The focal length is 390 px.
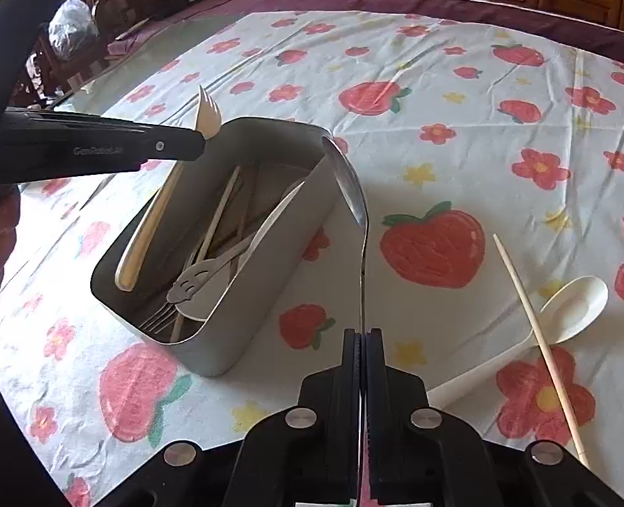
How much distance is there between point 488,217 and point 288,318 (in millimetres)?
174

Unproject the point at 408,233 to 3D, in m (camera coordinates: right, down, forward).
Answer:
(0.074, -0.015, 0.291)

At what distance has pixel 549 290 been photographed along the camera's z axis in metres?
0.234

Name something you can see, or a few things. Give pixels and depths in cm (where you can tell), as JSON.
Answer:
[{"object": "chopstick", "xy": [542, 356], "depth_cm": 20.7}, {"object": "bin", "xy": [270, 291], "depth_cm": 26.9}, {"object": "metal spoon", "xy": [348, 190]}, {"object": "white spoon", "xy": [571, 306], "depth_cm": 21.0}]

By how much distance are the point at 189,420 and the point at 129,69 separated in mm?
773

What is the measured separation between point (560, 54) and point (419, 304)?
48.5 cm

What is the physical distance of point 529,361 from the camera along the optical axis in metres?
0.209

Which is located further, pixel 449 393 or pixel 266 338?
pixel 266 338

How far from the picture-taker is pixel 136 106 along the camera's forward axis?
55.9 cm

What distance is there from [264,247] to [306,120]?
0.223 meters

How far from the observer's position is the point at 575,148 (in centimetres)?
31.2

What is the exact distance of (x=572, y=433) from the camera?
17.1cm

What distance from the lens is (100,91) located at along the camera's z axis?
26.72 inches

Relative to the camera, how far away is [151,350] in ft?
0.897

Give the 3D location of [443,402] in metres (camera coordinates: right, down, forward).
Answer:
(0.075, 0.087, 0.204)

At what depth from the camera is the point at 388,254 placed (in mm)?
283

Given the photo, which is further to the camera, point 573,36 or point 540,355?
point 573,36

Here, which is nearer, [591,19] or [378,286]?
[378,286]
